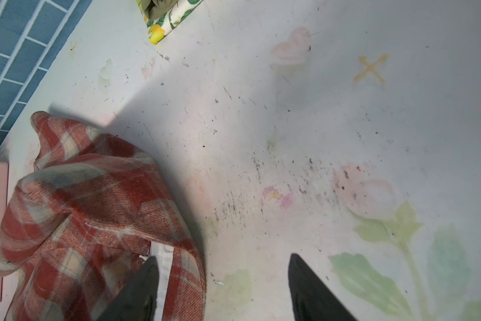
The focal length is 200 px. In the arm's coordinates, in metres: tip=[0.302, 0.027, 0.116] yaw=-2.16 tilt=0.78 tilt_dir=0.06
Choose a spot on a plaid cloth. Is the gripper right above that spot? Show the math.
Plaid cloth: pixel (87, 212)
Where the gripper would land: (277, 222)
Gap right in the image ≈ -0.133 m
Gap up in the image ≈ 0.011 m
Image right, in the arm's axes = (cos(yaw), sin(yaw)) = (cos(-2.16), sin(-2.16)) = (-0.556, -0.831)
Image up, in the arm's axes = (-sin(yaw), cos(yaw)) = (0.831, -0.556)
Move = gap right × image right + gap up × image up = -0.133 × (-0.556, -0.831) + 0.011 × (0.831, -0.556) = (0.083, 0.104) m
Target = tip + move = (0.302, 0.027) + (0.083, 0.104) = (0.385, 0.131) m
Distance to move = √(0.083² + 0.104²) = 0.133 m
Lined up (within 0.02 m)? 0.133 ≥ 0.02, so no
